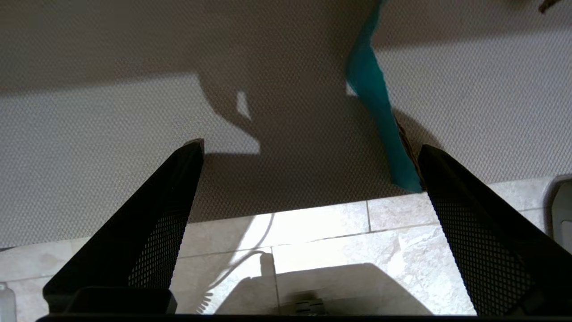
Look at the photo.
In the real scene, the surface at <186, 256> and the surface at <218, 230> are separated by 8.7 centimeters, point to point.
The range from the camera to the surface at <186, 256> is 60.1 centimeters.
The range from the camera to the surface at <218, 230> is 59.7 centimeters.
